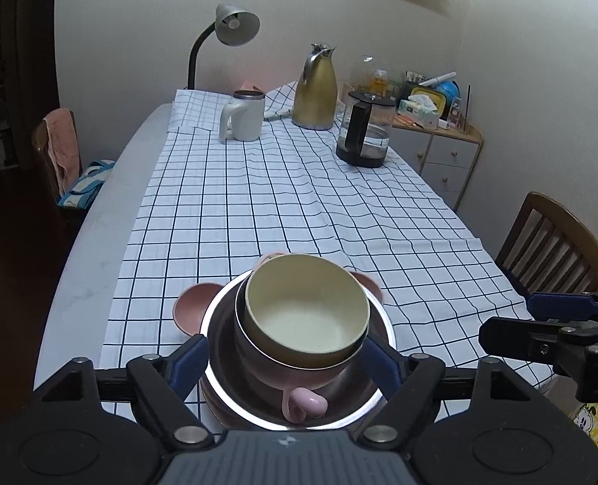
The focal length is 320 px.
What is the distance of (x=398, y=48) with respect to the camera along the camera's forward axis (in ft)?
4.034

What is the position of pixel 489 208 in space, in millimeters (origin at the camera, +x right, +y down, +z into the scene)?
(859, -166, 1274)

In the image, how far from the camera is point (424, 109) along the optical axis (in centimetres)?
113.4

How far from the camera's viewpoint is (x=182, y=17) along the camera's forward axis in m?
0.974

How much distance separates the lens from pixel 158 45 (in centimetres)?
102.2

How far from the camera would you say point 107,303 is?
374 mm

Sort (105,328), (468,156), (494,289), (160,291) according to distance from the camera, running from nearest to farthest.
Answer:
(105,328)
(160,291)
(494,289)
(468,156)

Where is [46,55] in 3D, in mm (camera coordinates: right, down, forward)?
(-1903, -1497, 1582)

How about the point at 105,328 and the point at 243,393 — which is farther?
the point at 105,328

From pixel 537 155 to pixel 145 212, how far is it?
4.290 feet

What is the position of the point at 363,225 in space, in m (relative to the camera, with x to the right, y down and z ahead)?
(0.120, -0.032, 0.596)

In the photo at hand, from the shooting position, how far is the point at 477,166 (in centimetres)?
131.2

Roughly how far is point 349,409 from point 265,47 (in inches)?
51.51

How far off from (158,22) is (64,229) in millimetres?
877

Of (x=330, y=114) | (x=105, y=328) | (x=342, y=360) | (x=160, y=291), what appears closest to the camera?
(x=342, y=360)

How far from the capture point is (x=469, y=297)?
48.3 centimetres

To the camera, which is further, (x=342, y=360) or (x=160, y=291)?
(x=160, y=291)

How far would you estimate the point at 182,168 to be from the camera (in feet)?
2.241

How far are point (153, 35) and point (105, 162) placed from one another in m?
0.572

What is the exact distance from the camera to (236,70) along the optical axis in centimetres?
118.0

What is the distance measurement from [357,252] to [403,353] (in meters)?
0.199

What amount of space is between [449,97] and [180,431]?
1591mm

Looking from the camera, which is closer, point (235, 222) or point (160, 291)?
point (160, 291)
